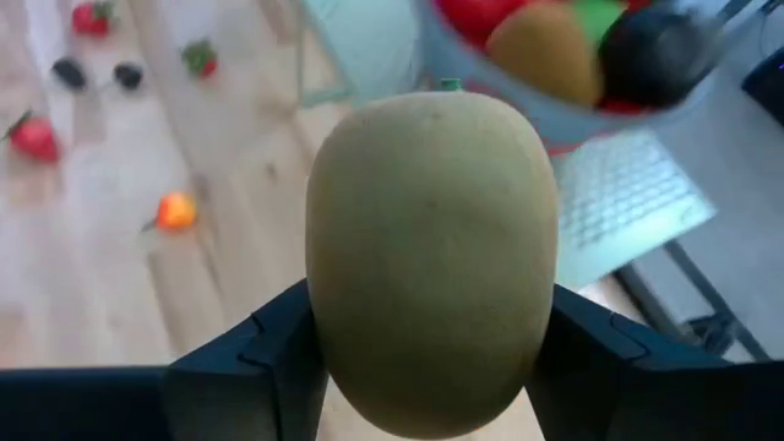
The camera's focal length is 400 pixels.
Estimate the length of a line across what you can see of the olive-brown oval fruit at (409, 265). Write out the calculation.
Physical size ≈ 4.5 cm
Endpoints: (306, 265), (555, 265)
Apparent size = 555 − 306 = 249 px
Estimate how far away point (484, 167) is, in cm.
6.6
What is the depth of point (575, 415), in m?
0.072
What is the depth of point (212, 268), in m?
0.344
